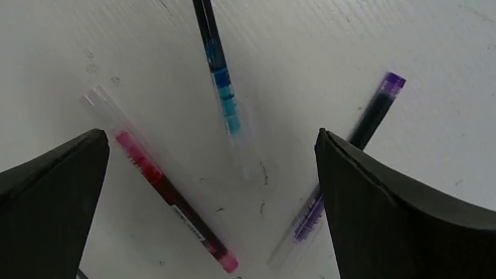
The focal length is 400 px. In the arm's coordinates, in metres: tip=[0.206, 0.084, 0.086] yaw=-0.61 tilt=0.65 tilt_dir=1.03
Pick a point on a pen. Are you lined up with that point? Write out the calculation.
Pen: at (97, 99)
Spot straight below the gripper: (223, 95)
Gap right in the image ~ -0.074 m
Gap up in the image ~ -0.006 m
Image right, in the arm's axes = (cos(yaw), sin(yaw)) = (cos(-0.61), sin(-0.61)) = (0.820, -0.573)
Image up, in the arm's axes = (-sin(yaw), cos(yaw)) = (0.573, 0.820)
Move = gap right * image right + gap up * image up = -0.074 * (0.820, -0.573) + (-0.006) * (0.573, 0.820) = (-0.064, 0.037) m
Goal = tip + move = (0.206, 0.084) + (-0.064, 0.037) = (0.142, 0.121) m
Length of the move = sqrt((-0.064)**2 + 0.037**2) = 0.074 m
Lined up (within 0.02 m)? 0.074 >= 0.02, so no
